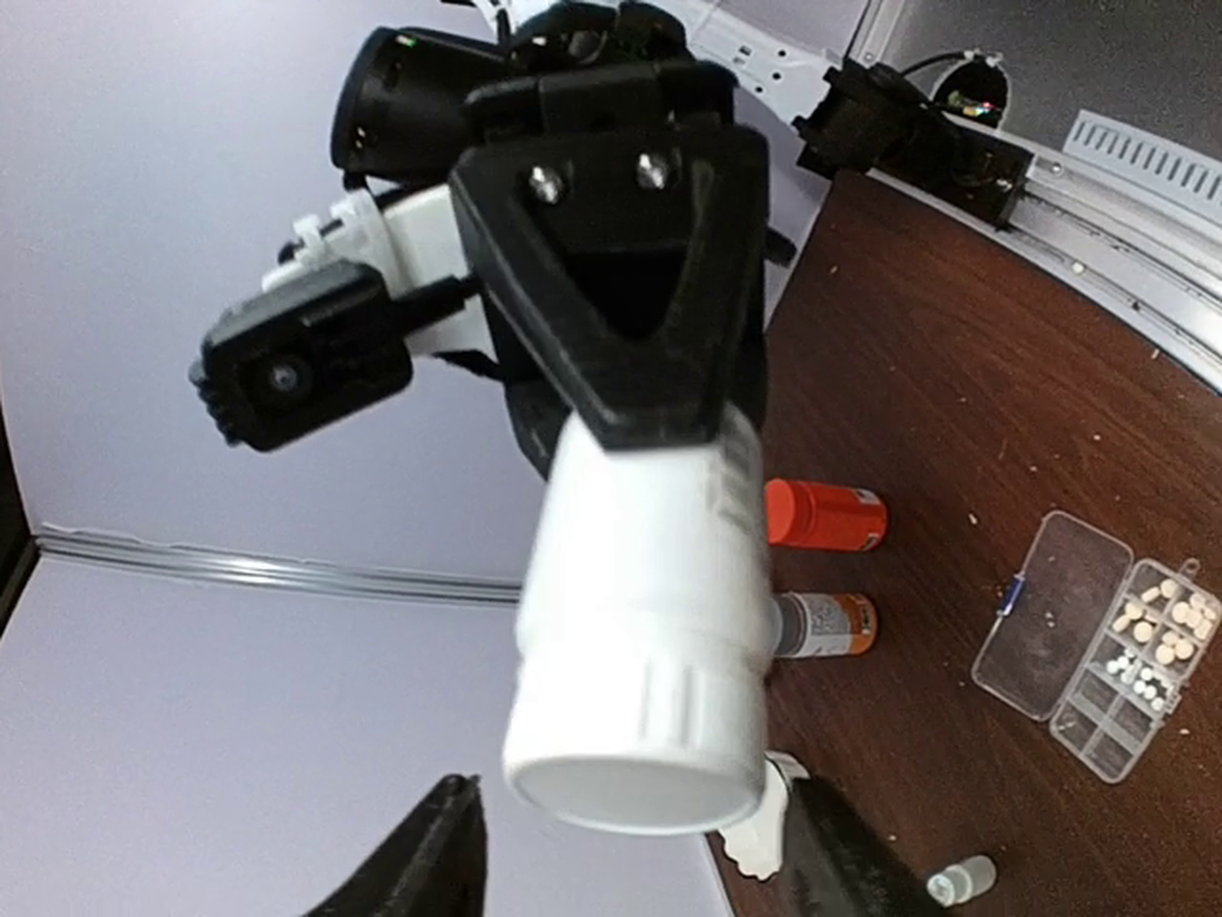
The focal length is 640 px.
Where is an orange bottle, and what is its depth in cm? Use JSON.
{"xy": [821, 516], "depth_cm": 48.9}
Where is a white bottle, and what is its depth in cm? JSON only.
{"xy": [965, 879], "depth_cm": 34.4}
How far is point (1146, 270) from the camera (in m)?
0.31
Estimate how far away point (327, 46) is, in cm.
47.6
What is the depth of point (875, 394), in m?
0.55
